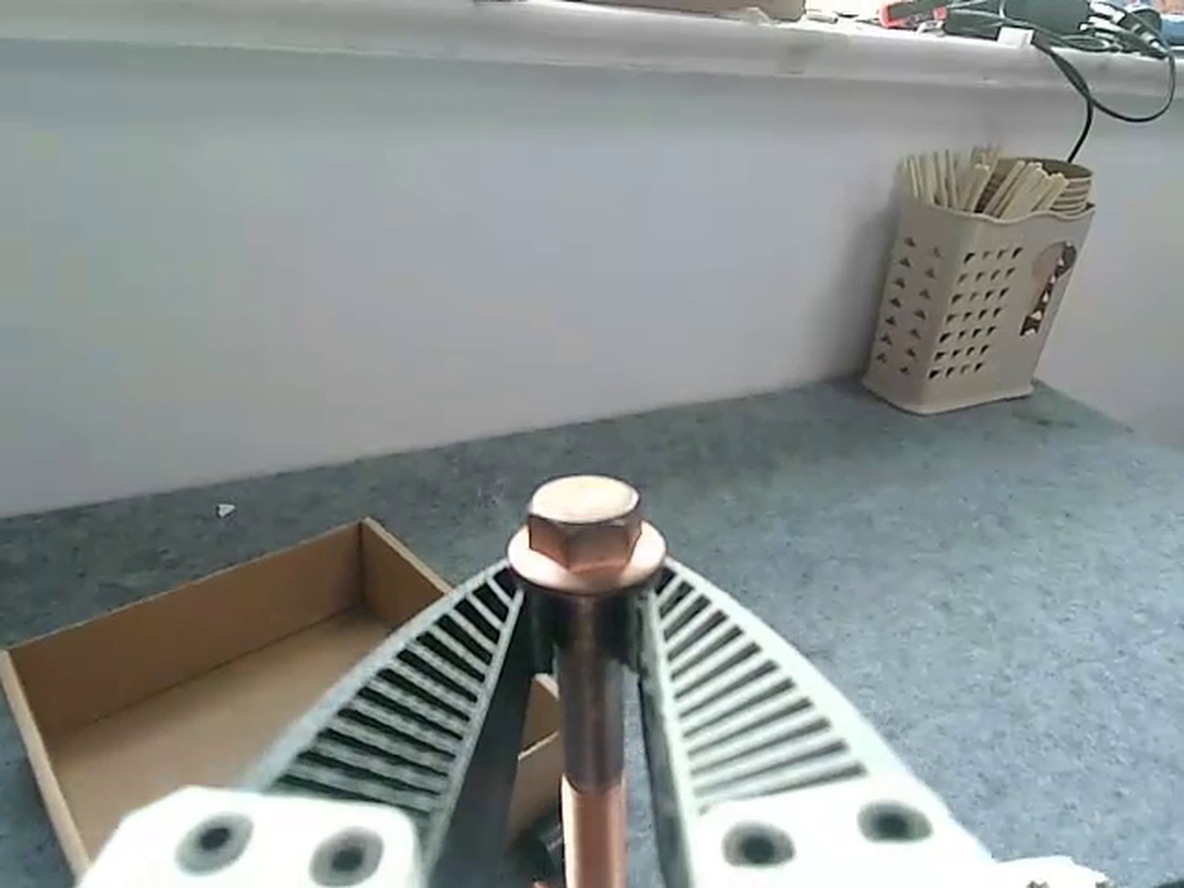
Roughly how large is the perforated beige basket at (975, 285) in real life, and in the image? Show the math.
Real size ≈ 15.4 cm
Edges: (954, 408), (994, 221)
Size in the image = sqrt((994 - 954)^2 + (408 - 221)^2) = 191 px
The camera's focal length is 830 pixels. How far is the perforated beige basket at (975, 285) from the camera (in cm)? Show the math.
Distance from the camera = focal length * real size / size in the image = 830 * 15.4 / 191 = 66.9 cm
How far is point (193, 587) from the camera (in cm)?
33.8
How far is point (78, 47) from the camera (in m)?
0.36
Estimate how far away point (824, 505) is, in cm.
53.1
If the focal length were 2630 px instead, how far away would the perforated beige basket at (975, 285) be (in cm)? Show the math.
Distance from the camera = focal length * real size / size in the image = 2630 * 15.4 / 191 = 212.1 cm
